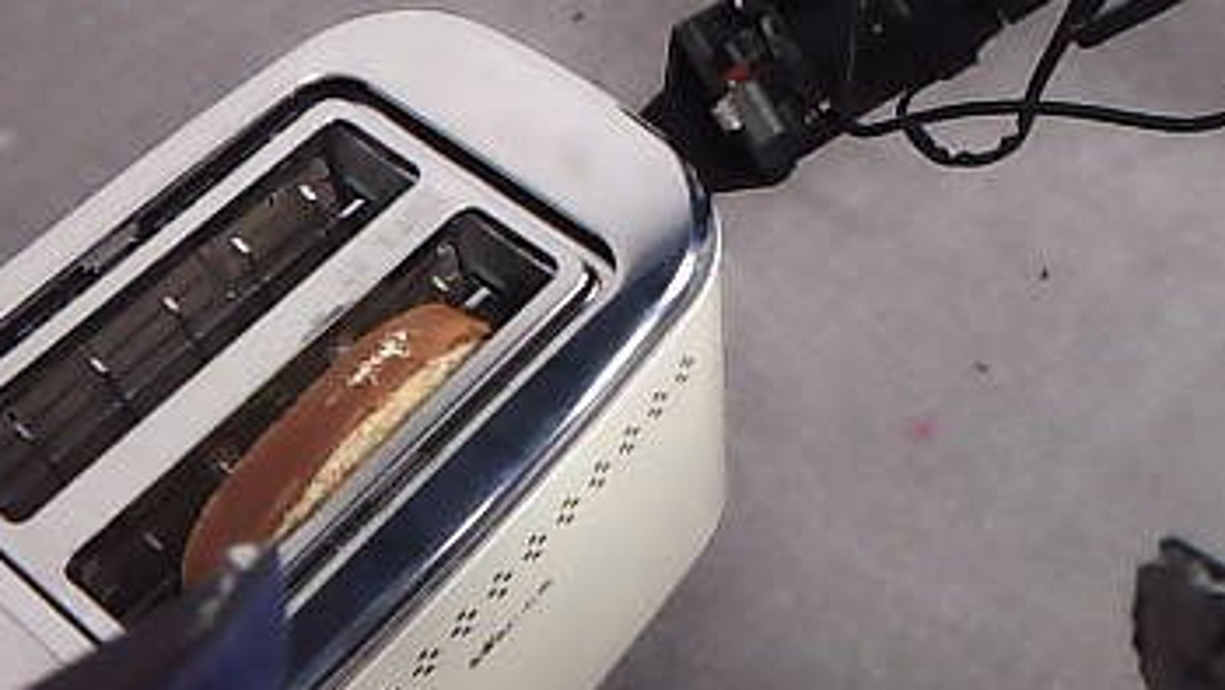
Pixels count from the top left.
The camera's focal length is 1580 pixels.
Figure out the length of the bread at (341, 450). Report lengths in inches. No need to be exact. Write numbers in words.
Four inches.
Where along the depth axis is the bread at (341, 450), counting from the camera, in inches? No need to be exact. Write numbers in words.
Sixteen inches.
